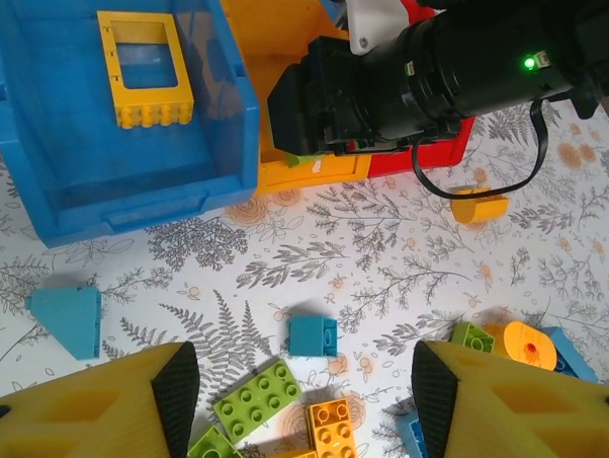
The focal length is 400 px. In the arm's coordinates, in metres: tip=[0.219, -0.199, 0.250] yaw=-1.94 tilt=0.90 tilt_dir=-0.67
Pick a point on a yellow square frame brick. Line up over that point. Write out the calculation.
Yellow square frame brick: at (145, 69)
Going straight down, the gripper lands at: (196, 375)
Error right in the picture ≈ -0.071 m
Error up in the picture ≈ 0.266 m
Picture right, in the arm's axes = (cos(yaw), sin(yaw)) = (cos(-1.94), sin(-1.94)) = (-0.361, -0.933)
Picture up, in the arm's axes = (-sin(yaw), cos(yaw)) = (0.933, -0.361)
Move = error right × picture right + error up × picture up = -0.071 × (-0.361, -0.933) + 0.266 × (0.933, -0.361) = (0.274, -0.030) m
Target = tip + move = (0.219, -0.199) + (0.274, -0.030) = (0.493, -0.229) m
Length of the move = √(0.274² + (-0.030)²) = 0.276 m
Lined up before moving (within 0.02 m)? 0.276 ≥ 0.02, so no
